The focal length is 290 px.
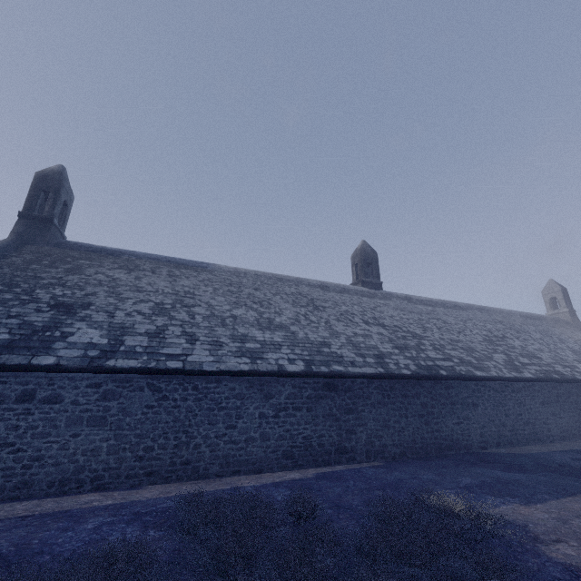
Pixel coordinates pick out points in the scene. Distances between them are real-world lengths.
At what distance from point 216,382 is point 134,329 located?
324 centimetres

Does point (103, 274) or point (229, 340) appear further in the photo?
point (103, 274)

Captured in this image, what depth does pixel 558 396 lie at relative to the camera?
48.2 feet

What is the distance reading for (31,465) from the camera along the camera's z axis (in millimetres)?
6664

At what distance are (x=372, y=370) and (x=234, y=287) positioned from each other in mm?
7586

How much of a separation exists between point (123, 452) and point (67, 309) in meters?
4.98

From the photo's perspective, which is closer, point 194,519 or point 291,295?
point 194,519

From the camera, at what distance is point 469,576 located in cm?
330

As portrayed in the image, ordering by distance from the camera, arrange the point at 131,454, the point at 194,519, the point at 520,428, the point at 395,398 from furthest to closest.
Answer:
the point at 520,428
the point at 395,398
the point at 131,454
the point at 194,519

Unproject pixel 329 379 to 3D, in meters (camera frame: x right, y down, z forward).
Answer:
(1.38, 3.13, 10.17)

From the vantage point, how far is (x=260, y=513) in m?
4.68

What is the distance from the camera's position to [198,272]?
591 inches

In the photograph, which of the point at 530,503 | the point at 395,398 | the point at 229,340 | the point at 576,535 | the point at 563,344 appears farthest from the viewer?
the point at 563,344

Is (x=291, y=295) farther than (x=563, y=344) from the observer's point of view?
No

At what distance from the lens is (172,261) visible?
1541 centimetres

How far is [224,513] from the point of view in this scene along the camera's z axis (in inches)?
180

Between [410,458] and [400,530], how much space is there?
7.06 m

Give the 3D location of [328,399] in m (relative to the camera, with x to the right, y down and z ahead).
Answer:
(1.28, 3.73, 9.91)

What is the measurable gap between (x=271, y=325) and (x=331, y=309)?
458 cm

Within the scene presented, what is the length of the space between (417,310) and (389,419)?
1095 cm

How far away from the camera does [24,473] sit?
21.6ft

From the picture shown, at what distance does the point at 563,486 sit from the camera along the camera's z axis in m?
7.39

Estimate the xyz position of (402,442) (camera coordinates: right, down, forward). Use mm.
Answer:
(4052, 5496, 10500)
